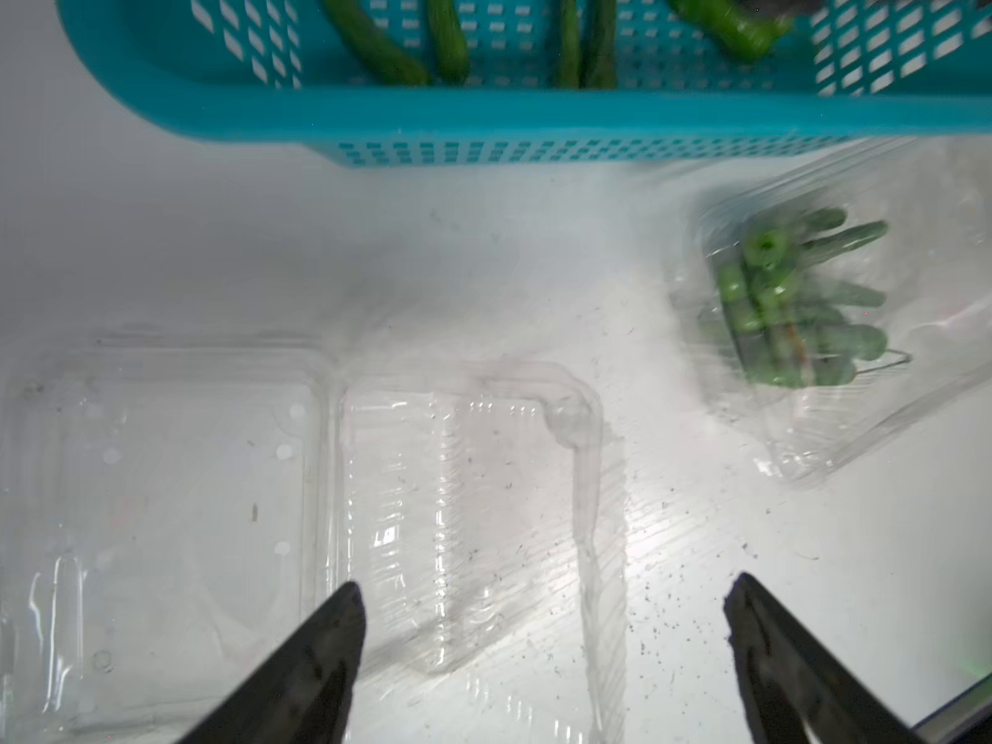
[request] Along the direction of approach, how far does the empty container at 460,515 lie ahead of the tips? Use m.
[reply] I'd say 0.101 meters.
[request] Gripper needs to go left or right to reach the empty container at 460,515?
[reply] It's left for the empty container at 460,515.
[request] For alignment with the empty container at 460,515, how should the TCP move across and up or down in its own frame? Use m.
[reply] Move 0.041 meters to the left and 0.078 meters down.
